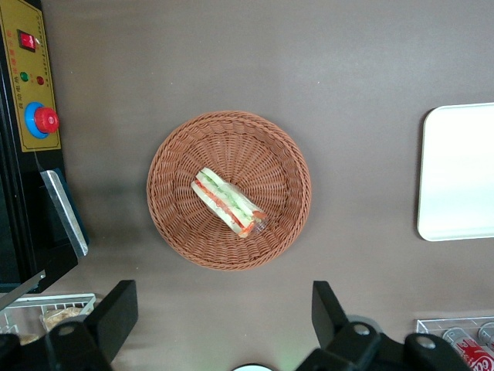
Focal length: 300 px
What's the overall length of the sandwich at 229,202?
16.6 cm

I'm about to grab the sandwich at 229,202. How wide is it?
5.4 cm

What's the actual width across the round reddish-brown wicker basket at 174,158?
29.2 cm

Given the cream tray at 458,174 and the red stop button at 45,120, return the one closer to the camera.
the red stop button

